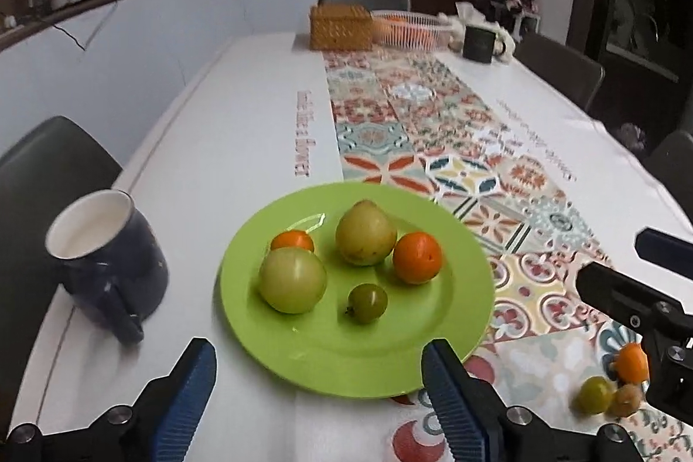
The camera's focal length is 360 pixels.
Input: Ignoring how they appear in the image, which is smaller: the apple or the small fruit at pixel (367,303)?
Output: The small fruit.
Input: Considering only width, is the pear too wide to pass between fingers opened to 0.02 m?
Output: Yes.
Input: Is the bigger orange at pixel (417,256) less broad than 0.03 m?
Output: No.
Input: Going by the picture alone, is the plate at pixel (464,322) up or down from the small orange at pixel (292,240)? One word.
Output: Down.
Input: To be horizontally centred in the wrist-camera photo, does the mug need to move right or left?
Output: Right.
